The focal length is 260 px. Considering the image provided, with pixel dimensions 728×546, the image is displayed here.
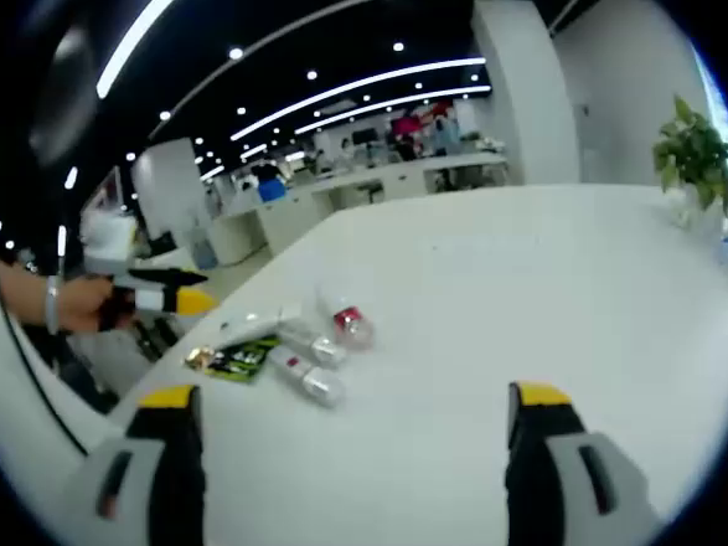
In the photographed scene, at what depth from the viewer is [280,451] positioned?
203 millimetres

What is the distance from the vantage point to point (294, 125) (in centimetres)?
522.6

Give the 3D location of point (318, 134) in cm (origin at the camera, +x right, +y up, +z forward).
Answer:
(-104.0, 320.9, 534.3)

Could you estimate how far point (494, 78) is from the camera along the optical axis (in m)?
1.941

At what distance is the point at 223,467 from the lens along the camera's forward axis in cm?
18.3

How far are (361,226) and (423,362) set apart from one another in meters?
0.630

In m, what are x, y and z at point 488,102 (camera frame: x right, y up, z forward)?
(2.886, 3.900, 4.507)

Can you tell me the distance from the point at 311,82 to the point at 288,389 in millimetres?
5052

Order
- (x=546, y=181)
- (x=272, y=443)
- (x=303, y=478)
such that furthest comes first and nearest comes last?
(x=546, y=181) → (x=272, y=443) → (x=303, y=478)

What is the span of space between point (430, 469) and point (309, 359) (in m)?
0.195

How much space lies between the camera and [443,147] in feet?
10.960

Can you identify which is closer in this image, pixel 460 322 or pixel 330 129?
pixel 460 322

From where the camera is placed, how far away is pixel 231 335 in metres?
0.420

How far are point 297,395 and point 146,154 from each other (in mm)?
4833

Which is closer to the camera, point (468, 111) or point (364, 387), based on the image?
point (364, 387)

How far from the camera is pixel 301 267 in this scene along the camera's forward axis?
0.639 metres

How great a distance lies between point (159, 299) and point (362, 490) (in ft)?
0.934

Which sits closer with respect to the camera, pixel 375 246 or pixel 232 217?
pixel 375 246

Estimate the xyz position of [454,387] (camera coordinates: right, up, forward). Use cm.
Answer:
(9.2, -11.5, 23.1)

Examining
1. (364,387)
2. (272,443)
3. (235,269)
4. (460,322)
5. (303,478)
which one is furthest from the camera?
(235,269)

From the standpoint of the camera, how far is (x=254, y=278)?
66.2 cm

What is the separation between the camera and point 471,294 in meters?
0.363

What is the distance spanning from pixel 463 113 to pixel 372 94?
211.9cm
